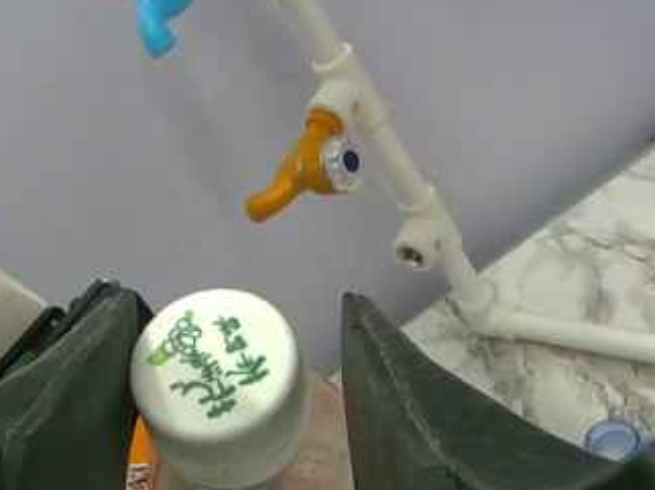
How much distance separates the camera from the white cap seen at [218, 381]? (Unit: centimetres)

About 12.8 cm

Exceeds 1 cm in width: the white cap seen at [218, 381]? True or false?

True

